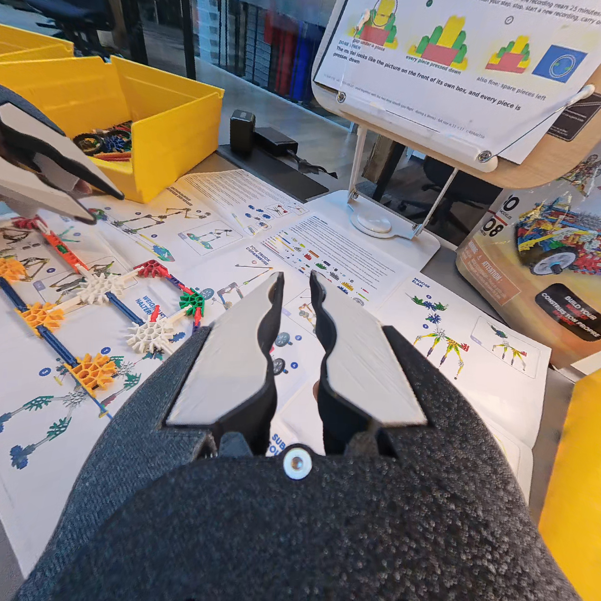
[request] Let me know the depth of the spot at (532, 162). [cm] Return JSON.
[reply] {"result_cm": 26.4}
[request] How far is the spot at (77, 371) located from the spot at (532, 162)? [cm] Return JSON.
[reply] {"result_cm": 46.6}
[request] need distance the spot at (84, 160) to the spot at (414, 210)
[cm] Return JSON.
[reply] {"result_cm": 239.0}
